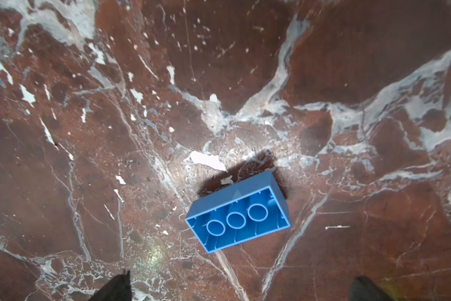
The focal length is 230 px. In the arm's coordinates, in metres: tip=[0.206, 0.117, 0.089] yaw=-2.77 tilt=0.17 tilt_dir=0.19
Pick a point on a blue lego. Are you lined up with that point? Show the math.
Blue lego: at (244, 212)
Spot straight below the gripper: (250, 194)
Error right in the image ≈ -0.003 m
Error up in the image ≈ -0.014 m
Image right, in the arm's axes = (cos(yaw), sin(yaw)) = (cos(-2.77), sin(-2.77)) = (-0.932, -0.363)
Image up, in the arm's axes = (-sin(yaw), cos(yaw)) = (0.363, -0.932)
Move = error right × image right + error up × image up = -0.003 × (-0.932, -0.363) + (-0.014) × (0.363, -0.932) = (-0.002, 0.014) m
New position = tip + move = (0.206, 0.117) + (-0.002, 0.014) = (0.204, 0.131) m
Distance to move = √((-0.002)² + 0.014²) = 0.014 m
Lined up (within 0.02 m)? 0.014 < 0.02, so yes
